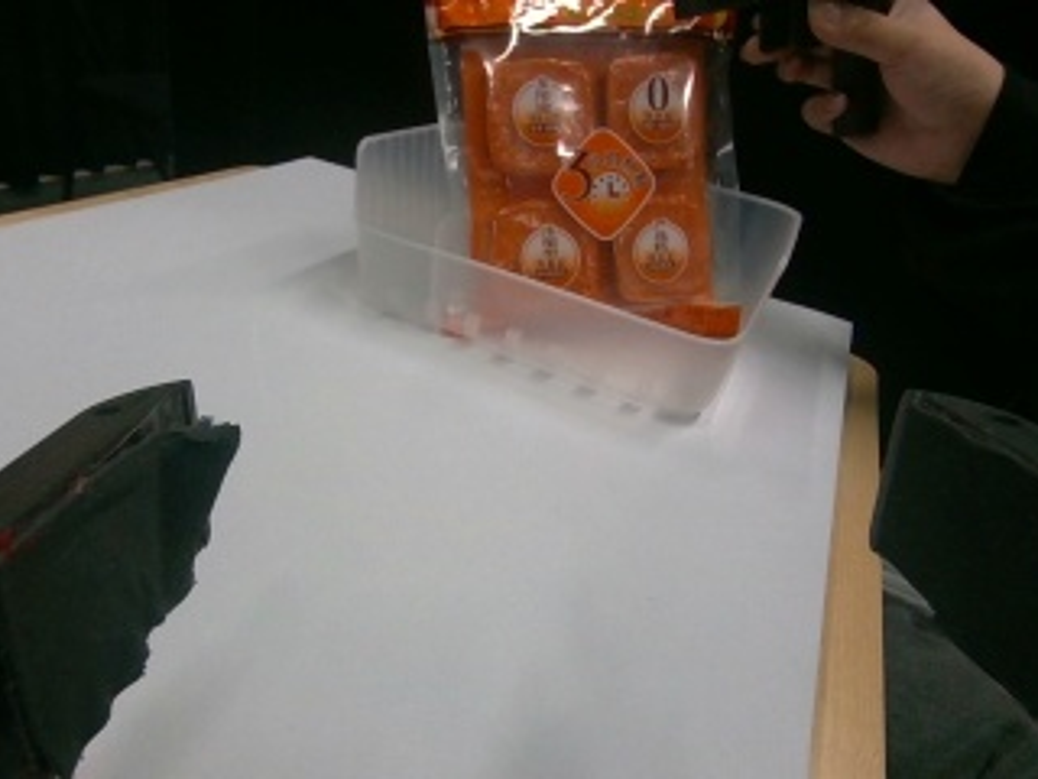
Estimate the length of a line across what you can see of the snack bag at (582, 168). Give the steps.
True size ~ 16.2 cm
Endpoints: (452, 171), (731, 165)
Size in pixels = sqrt((731 - 452)**2 + (171 - 165)**2) = 279 px
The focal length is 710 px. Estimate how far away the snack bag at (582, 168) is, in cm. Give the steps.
Distance = focal length * true size / size in pixels = 710 * 16.2 / 279 = 41.2 cm
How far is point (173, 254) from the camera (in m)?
0.45
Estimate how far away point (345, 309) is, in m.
0.42
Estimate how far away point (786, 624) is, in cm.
25.6
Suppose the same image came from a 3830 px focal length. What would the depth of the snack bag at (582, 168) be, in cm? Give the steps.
Distance = focal length * true size / size in pixels = 3830 * 16.2 / 279 = 222.4 cm
